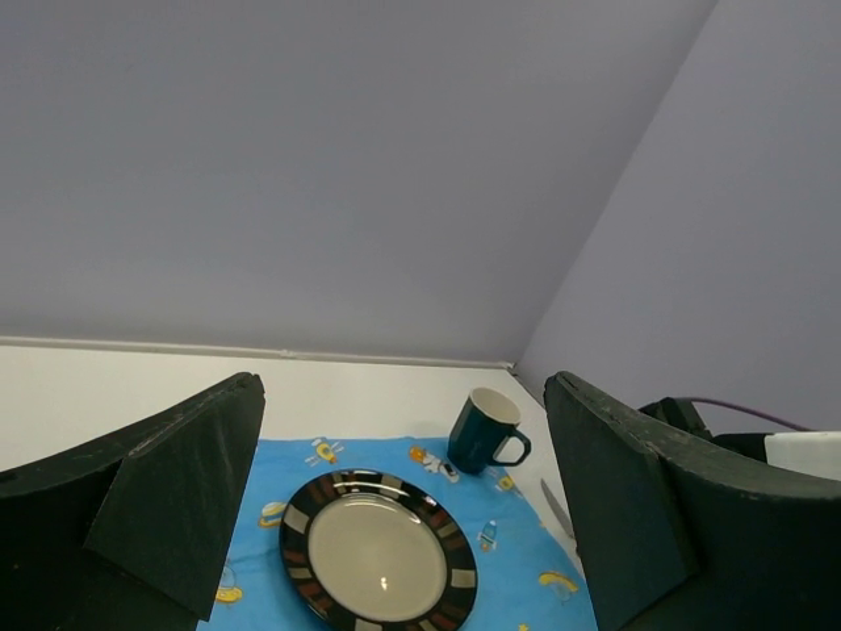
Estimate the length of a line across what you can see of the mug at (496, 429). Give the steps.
True size ≈ 12.0 cm
Opposite edges: (475, 474), (510, 400)
Size in pixels = √((510 - 475)² + (474 - 400)²) = 82 px
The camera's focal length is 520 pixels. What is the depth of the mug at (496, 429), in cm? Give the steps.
Distance from the camera = focal length · true size / size in pixels = 520 · 12.0 / 82 = 76.1 cm
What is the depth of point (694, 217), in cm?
87.8
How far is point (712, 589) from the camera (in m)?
0.068
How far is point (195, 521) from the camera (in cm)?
10.6
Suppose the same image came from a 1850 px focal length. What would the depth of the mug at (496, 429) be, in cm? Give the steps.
Distance from the camera = focal length · true size / size in pixels = 1850 · 12.0 / 82 = 270.7 cm
